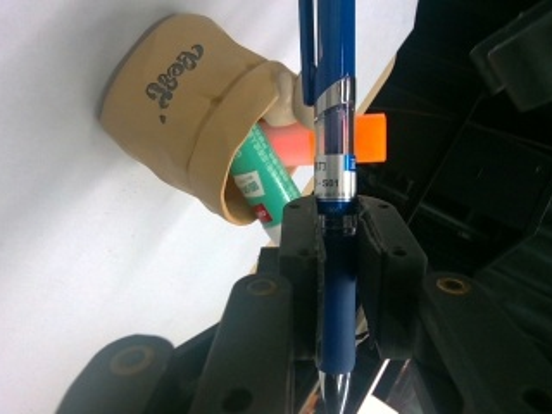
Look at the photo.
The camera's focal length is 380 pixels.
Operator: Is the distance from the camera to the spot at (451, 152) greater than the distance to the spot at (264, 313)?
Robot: Yes.
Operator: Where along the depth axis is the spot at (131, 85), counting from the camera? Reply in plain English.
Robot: I'd estimate 17 cm.
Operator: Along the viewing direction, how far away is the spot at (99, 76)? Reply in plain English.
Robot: 17 cm.
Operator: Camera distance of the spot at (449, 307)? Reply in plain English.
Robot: The camera is 6 cm from the spot at (449, 307).
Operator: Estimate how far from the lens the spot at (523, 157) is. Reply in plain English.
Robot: Maybe 126 cm.
